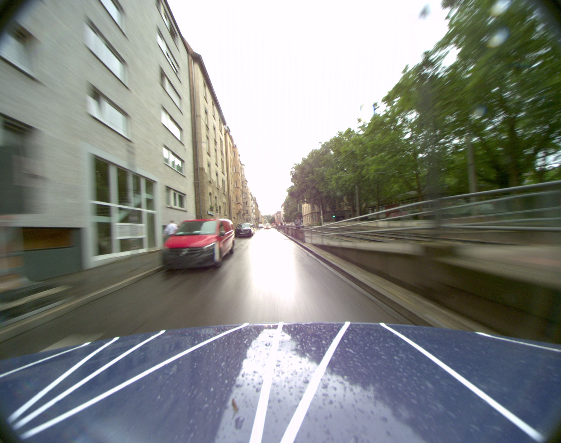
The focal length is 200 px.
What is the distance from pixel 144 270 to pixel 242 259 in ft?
12.4

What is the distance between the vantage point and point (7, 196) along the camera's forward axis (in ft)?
10.8

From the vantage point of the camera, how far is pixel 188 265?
604 cm

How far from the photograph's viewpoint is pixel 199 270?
6273mm

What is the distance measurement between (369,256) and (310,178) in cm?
4479

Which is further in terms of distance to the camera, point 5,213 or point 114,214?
point 114,214

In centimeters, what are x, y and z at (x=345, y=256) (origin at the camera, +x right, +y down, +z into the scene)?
(211, 106, 646)

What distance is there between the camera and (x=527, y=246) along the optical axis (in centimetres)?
874

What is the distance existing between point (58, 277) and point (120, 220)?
11.3ft

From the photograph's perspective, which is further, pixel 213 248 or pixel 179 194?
pixel 179 194

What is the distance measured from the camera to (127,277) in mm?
6172

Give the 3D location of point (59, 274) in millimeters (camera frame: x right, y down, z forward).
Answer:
(-6844, 1552, 6060)

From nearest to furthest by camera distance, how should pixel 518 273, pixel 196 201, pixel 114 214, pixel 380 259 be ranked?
1. pixel 518 273
2. pixel 380 259
3. pixel 114 214
4. pixel 196 201

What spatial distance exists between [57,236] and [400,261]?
10205 millimetres

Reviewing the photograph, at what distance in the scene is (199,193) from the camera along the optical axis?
20747mm

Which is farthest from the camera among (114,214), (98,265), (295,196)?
(295,196)

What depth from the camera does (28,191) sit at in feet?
11.0

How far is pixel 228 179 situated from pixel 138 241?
89.2ft

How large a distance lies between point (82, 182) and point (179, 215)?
24.8 ft

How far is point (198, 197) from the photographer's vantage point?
20827 millimetres

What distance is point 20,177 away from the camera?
3.31 metres

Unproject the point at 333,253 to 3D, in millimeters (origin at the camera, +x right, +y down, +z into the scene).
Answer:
(2016, 1159, 7600)

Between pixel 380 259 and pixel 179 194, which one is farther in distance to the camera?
pixel 179 194
